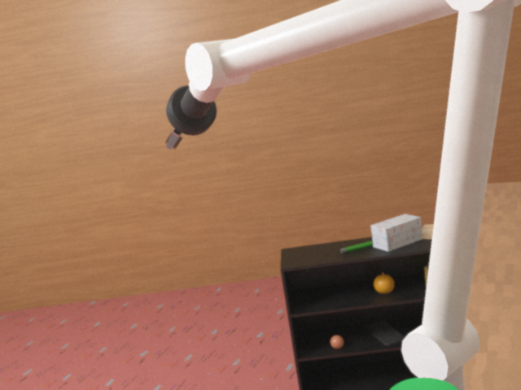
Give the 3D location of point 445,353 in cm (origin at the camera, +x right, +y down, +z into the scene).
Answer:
(20.2, 17.2, 61.4)

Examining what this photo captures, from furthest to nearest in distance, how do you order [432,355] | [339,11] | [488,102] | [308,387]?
[308,387], [432,355], [339,11], [488,102]

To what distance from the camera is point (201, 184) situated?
3578 mm

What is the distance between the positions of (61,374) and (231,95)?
5.990ft

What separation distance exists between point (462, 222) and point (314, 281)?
1324mm

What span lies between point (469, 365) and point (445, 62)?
9.272ft

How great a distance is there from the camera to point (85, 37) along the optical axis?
3408 mm

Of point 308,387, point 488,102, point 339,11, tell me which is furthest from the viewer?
point 308,387

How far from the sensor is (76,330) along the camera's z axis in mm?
3349

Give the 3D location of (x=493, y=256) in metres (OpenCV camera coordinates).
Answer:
(0.505, 0.133, 1.222)

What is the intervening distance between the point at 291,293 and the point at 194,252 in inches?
75.02

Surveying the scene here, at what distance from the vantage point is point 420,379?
56.7cm

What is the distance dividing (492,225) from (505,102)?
223.6cm

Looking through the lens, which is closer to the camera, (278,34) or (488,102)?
(488,102)

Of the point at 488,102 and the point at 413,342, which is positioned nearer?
the point at 488,102

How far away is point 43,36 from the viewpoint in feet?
11.216

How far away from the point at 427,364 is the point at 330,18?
396 mm

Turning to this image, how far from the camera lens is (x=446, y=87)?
3371mm

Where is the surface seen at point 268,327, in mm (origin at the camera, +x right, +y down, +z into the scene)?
(41, 703, 2996)

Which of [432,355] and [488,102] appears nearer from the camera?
[488,102]

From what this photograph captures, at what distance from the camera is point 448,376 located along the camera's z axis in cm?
63.4

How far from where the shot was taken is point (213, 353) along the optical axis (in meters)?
2.808

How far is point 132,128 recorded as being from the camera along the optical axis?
138.53 inches
